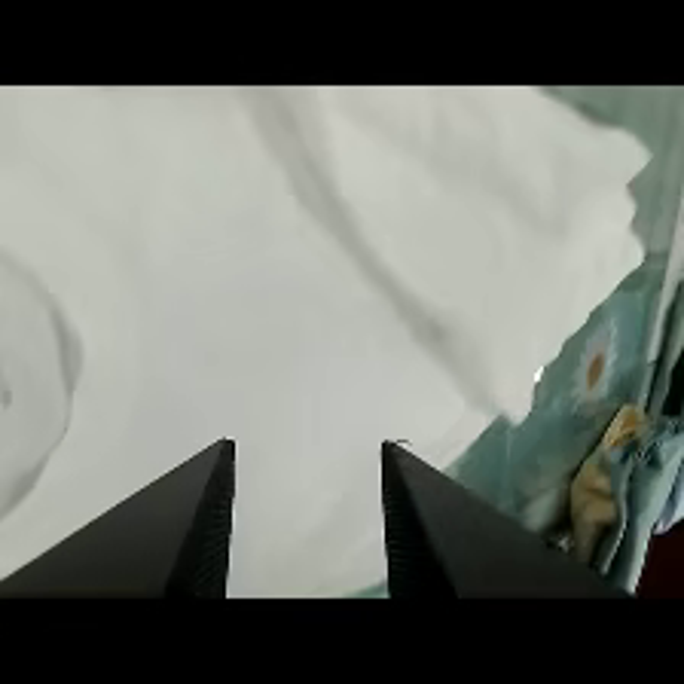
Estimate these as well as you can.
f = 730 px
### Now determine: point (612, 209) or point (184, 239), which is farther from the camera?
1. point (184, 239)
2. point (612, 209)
2

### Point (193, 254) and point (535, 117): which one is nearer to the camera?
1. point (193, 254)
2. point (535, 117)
1

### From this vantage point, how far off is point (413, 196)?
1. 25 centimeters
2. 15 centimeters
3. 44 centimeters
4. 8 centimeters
3

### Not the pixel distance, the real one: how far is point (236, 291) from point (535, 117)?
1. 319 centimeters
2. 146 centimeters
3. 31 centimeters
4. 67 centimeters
3

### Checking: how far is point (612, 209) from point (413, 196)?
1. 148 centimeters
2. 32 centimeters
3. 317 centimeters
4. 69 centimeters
2

